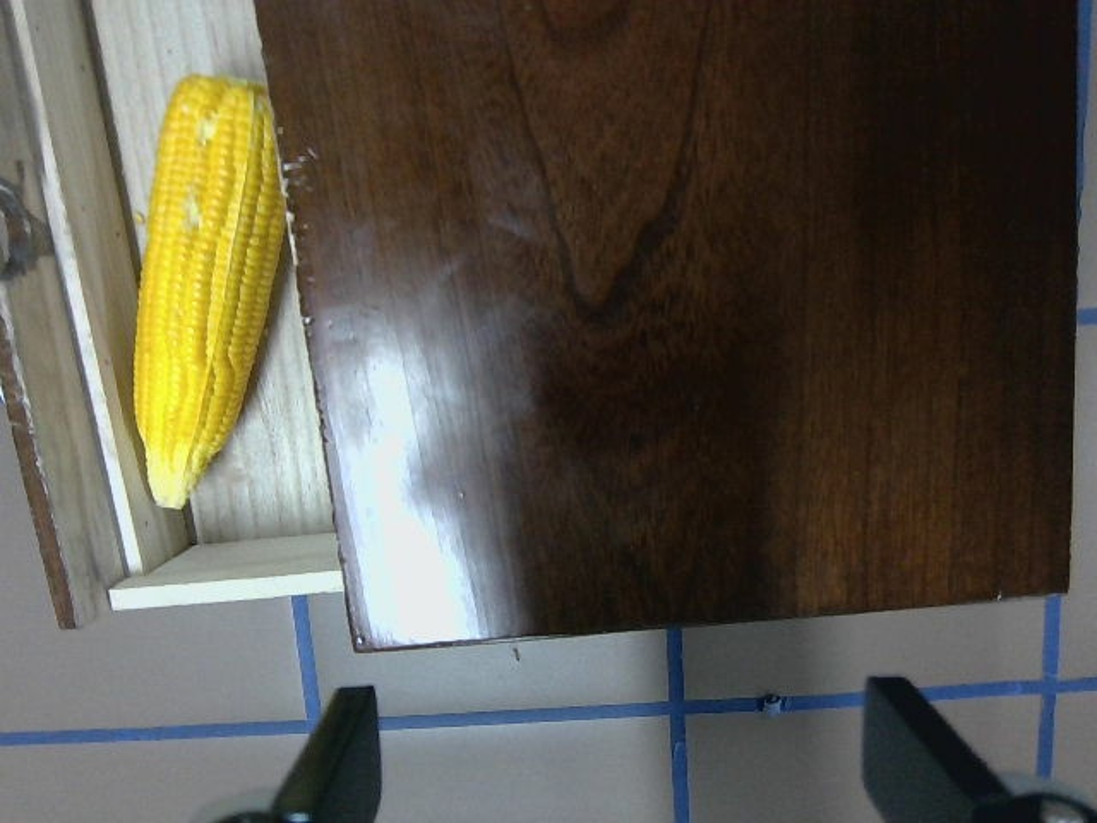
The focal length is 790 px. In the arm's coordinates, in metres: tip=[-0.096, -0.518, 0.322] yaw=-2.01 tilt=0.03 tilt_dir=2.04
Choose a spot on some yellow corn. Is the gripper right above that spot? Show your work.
Yellow corn: pixel (215, 210)
Spot straight below the gripper: (597, 525)
Offset right in the image ≈ -0.144 m
Offset up in the image ≈ 0.119 m
Image right, in the arm's axes = (cos(yaw), sin(yaw)) = (cos(-2.01), sin(-2.01)) = (-0.425, -0.905)
Image up, in the arm's axes = (-sin(yaw), cos(yaw)) = (0.905, -0.425)
Move = offset right × image right + offset up × image up = -0.144 × (-0.425, -0.905) + 0.119 × (0.905, -0.425) = (0.169, 0.080) m
New position = tip + move = (-0.096, -0.518) + (0.169, 0.080) = (0.073, -0.438) m
Length of the move = √(0.169² + 0.080²) = 0.187 m
Lined up (within 0.02 m)? 0.187 ≥ 0.02, so no
